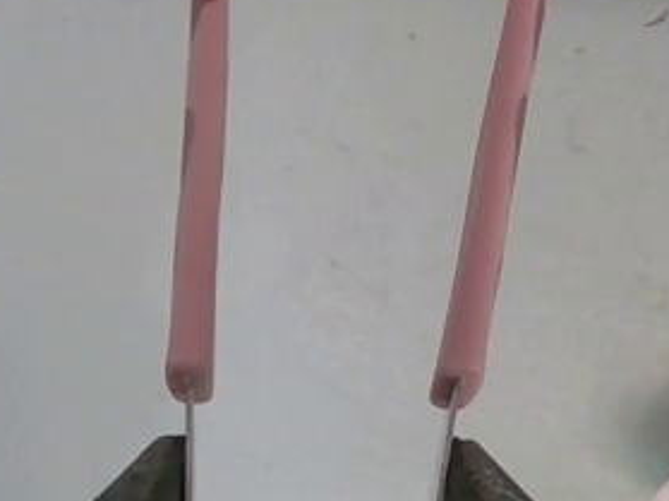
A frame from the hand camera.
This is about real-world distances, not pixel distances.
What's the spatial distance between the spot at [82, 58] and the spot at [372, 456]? 6 inches
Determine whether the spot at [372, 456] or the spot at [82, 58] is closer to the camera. the spot at [82, 58]
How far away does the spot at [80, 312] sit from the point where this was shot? 12 inches
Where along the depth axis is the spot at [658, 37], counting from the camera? 12 inches
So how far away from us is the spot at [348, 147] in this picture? 12 inches
